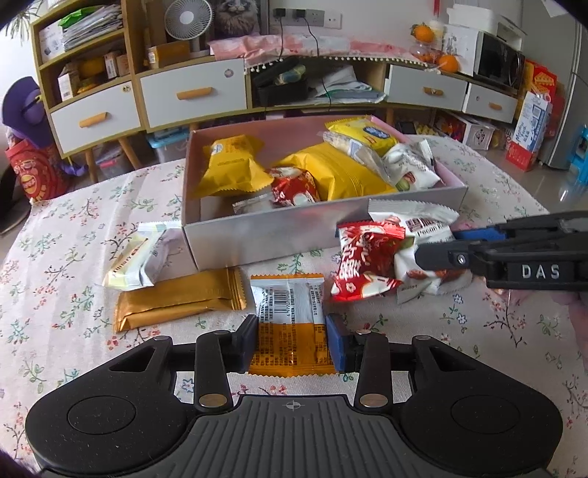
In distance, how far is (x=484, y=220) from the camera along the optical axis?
25.8cm

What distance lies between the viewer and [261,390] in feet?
0.477

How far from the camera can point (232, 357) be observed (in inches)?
3.66

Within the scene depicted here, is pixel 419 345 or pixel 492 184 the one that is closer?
pixel 419 345

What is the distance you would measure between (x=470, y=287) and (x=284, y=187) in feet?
0.588

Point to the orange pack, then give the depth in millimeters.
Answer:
[288, 319], 151 millimeters

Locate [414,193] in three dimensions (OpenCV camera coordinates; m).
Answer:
(0.097, -0.049, 0.203)

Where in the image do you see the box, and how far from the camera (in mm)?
(294, 235), 202 mm

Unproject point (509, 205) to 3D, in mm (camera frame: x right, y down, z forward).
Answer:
(293, -67, 285)

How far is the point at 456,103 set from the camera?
3.282ft

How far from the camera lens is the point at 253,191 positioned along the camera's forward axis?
9.40 inches

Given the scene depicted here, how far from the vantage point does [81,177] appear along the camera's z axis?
0.898m

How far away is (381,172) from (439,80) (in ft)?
3.631

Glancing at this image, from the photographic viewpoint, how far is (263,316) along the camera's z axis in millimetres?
152

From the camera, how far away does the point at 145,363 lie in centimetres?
7.6

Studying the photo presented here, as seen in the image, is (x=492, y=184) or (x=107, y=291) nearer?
(x=107, y=291)

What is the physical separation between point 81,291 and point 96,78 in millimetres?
1036

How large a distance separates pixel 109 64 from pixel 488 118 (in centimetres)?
183.0

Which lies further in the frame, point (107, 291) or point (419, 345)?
point (107, 291)
